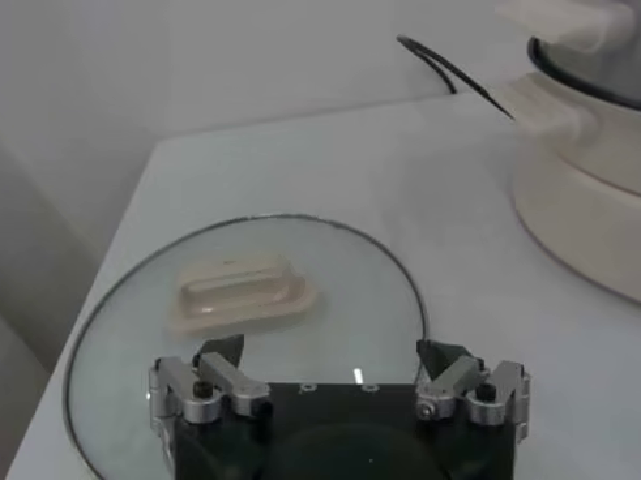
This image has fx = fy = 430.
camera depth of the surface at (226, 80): 22.7 inches
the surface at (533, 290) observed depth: 13.0 inches
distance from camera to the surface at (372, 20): 21.9 inches
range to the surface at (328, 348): 11.9 inches
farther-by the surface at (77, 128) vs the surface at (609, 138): 12.5 inches
